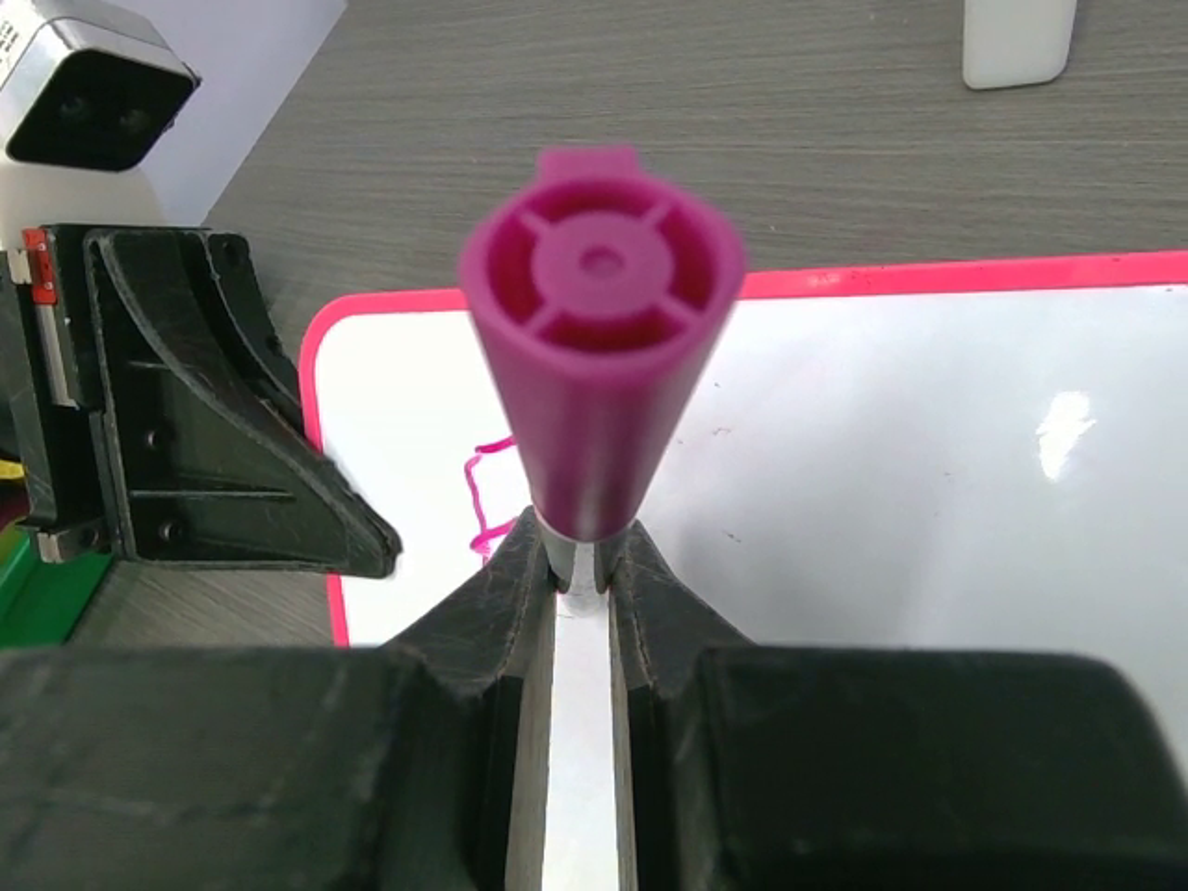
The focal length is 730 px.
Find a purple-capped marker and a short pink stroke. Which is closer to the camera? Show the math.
Purple-capped marker: pixel (604, 277), depth ≈ 5.0 cm
Short pink stroke: pixel (496, 446), depth ≈ 19.4 cm
Comparison: 5.0 < 19.4
Closer to the camera: purple-capped marker
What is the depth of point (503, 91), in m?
0.54
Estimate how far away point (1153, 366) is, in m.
0.14
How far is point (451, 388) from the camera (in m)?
0.20
